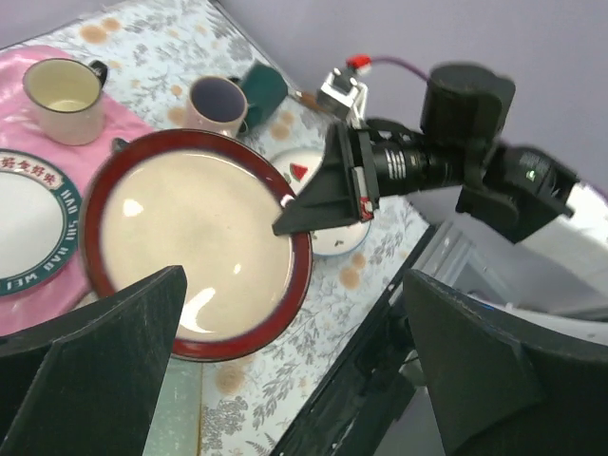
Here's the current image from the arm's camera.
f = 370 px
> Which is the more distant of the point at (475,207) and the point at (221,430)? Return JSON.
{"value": "point at (221,430)"}
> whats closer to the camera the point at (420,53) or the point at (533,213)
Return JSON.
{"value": "point at (533,213)"}
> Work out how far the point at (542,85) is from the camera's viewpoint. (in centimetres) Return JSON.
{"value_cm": 53.5}
